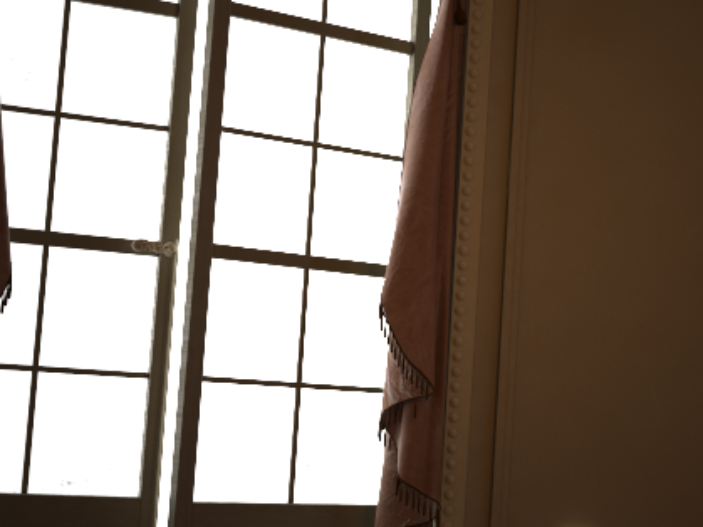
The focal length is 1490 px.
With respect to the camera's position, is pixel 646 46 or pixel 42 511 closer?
pixel 42 511

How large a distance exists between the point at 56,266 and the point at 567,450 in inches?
54.0

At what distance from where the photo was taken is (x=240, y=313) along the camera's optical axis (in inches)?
149

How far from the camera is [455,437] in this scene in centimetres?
377

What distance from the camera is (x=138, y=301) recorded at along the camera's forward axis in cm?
379

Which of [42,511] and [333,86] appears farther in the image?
[333,86]

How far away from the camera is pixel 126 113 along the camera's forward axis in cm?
381

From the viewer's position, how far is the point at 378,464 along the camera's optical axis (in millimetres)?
3976

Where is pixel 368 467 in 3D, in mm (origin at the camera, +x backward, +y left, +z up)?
(-3961, -46, -541)

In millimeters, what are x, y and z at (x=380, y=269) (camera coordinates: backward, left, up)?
(-3997, -78, -15)

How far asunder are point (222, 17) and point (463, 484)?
1329mm

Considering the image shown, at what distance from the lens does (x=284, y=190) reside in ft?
12.7

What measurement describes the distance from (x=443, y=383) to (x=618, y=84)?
0.93 m

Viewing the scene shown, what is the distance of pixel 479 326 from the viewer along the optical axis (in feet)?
12.5

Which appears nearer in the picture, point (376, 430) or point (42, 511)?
point (42, 511)

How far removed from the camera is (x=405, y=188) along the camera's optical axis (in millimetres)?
3755

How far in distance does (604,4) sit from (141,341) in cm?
150

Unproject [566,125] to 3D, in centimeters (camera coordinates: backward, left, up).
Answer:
(-388, -57, 36)

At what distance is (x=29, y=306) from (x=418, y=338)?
956 millimetres

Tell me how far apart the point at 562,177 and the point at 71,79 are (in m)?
1.28

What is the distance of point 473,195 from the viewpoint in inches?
151
